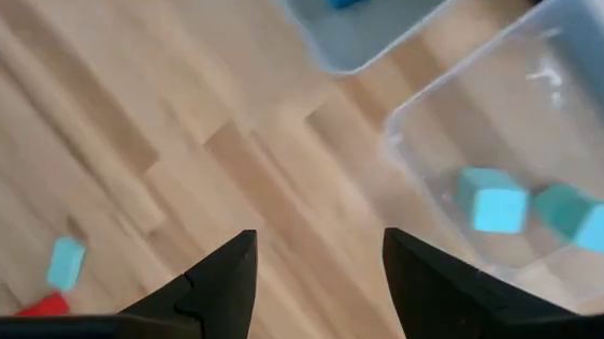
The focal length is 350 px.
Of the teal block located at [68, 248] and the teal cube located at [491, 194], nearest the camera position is the teal cube.
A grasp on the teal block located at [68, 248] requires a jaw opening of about 3.5 centimetres.
